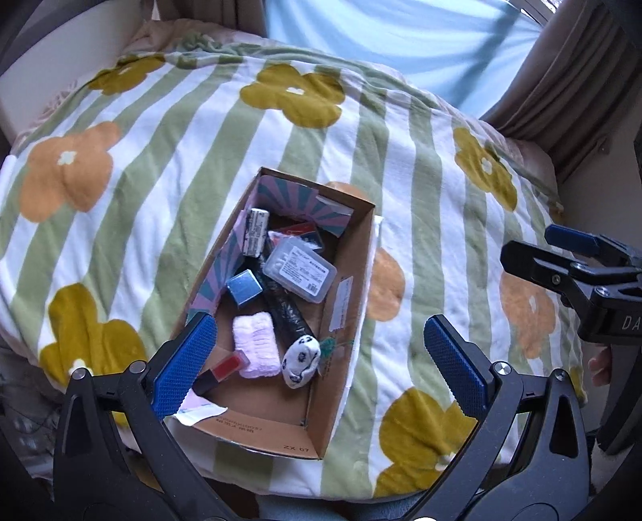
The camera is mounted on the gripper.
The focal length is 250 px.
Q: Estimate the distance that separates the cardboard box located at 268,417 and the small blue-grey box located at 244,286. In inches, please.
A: 7.4 inches
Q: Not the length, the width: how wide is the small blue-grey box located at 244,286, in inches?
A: 1.6 inches
